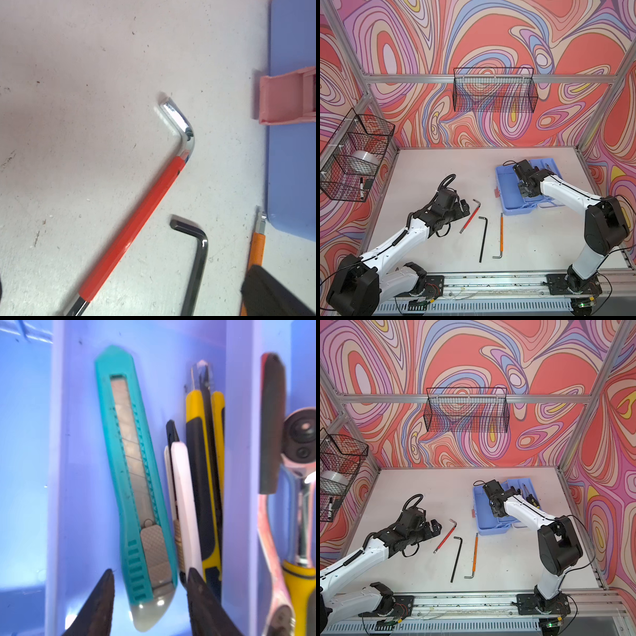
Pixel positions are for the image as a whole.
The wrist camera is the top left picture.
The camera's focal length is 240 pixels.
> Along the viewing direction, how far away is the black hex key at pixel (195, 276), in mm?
236 millimeters
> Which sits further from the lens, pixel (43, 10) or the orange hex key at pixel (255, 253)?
the orange hex key at pixel (255, 253)
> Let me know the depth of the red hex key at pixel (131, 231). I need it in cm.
19.3 centimeters
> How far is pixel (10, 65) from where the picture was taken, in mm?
150 millimeters
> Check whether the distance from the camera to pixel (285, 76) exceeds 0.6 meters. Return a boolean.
false
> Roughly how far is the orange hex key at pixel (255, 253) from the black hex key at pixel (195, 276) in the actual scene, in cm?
7.5 centimeters
